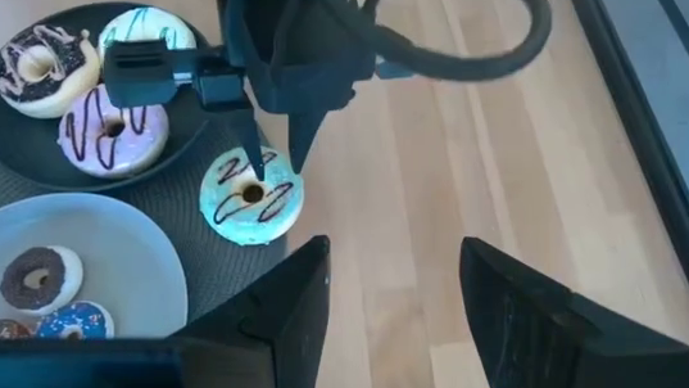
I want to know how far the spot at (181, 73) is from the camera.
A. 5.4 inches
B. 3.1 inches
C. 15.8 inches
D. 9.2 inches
D
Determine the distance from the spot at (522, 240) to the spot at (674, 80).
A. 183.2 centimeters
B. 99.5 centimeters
A
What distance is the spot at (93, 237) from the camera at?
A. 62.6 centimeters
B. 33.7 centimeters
B
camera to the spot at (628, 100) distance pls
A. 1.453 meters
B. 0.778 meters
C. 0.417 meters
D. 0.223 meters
C
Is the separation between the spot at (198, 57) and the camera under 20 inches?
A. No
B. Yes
B
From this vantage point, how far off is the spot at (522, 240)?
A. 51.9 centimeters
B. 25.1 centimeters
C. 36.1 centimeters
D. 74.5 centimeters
C
